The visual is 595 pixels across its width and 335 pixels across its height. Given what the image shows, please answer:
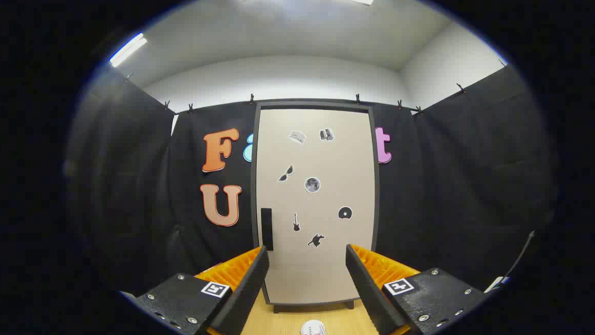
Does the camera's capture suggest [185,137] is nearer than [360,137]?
No

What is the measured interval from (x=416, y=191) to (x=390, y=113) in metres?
0.702

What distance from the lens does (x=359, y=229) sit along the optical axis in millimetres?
393

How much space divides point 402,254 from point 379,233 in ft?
1.051

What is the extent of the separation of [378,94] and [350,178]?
1.347 m

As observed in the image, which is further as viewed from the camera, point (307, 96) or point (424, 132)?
point (307, 96)

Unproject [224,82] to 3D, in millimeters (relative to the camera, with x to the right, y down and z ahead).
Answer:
(-681, -913, 1260)

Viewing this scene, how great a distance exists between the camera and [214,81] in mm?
1259

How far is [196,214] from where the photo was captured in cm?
96.8

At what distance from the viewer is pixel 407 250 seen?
89.1cm

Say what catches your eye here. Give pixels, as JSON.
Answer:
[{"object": "floor", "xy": [278, 330]}, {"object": "cabinet door", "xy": [316, 202]}, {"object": "wall", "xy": [462, 182]}]

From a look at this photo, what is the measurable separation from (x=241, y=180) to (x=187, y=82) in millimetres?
1441

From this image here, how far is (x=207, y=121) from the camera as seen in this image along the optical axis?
108.0cm

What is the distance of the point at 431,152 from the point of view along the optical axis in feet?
2.895

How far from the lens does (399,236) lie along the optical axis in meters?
0.924

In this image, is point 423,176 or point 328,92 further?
point 328,92

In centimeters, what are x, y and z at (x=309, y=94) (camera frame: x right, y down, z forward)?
(9.2, -69.6, 126.9)

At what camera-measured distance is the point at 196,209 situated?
0.972 meters
